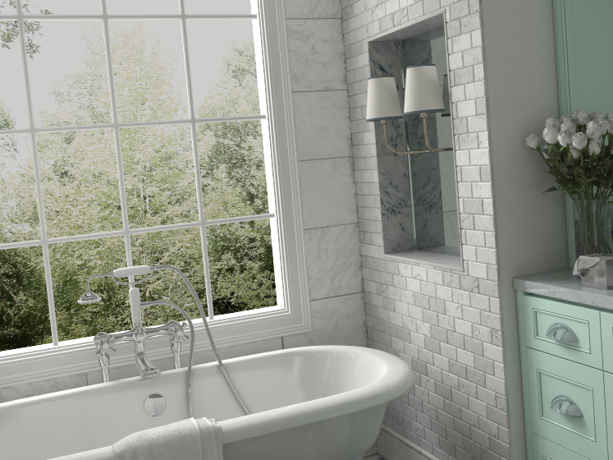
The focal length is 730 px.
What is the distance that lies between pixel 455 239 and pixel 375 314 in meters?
0.71

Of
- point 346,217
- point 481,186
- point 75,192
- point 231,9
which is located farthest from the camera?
point 231,9

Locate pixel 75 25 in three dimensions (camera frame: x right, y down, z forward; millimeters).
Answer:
(-2628, -2325, 8185)

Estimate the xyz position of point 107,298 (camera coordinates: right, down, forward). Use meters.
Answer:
(-2.33, 0.80, 8.51)

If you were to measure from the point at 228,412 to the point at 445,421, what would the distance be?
101 centimetres

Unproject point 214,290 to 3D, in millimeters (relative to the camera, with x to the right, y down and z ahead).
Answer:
(-1134, 742, 9001)

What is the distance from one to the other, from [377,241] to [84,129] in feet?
5.16

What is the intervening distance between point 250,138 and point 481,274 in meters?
6.36

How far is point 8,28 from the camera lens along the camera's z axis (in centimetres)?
792

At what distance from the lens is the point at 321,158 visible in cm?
390

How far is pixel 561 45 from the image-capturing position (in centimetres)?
292

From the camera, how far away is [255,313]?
3.82 meters

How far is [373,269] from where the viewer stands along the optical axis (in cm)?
391

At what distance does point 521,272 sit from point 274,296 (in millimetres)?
6519

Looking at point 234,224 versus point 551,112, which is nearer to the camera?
point 551,112

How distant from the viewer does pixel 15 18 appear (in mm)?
3304

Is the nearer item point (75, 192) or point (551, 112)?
point (551, 112)

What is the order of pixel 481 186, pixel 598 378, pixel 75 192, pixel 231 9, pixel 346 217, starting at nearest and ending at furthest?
1. pixel 598 378
2. pixel 481 186
3. pixel 346 217
4. pixel 75 192
5. pixel 231 9

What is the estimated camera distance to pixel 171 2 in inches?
338

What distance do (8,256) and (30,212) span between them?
54cm

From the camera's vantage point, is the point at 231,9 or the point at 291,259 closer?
the point at 291,259

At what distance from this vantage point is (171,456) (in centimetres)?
250

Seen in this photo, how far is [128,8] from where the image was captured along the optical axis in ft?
27.5
